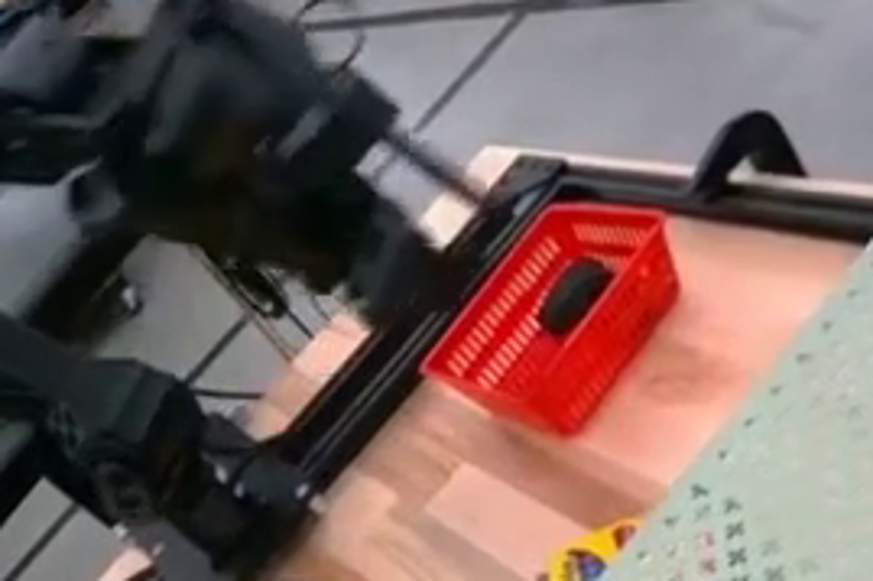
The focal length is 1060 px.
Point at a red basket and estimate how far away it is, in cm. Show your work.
Position in the image: (579, 361)
Edges: (491, 411), (643, 208)
Size in the image = √((643 − 491)² + (411 − 208)²) = 254 px
Real size ≈ 16.1 cm
Distance from the camera = focal length × real size / size in the image = 1060 × 16.1 / 254 = 67.2 cm
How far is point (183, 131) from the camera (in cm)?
47.3
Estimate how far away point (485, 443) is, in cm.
71.2
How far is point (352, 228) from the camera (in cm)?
54.4
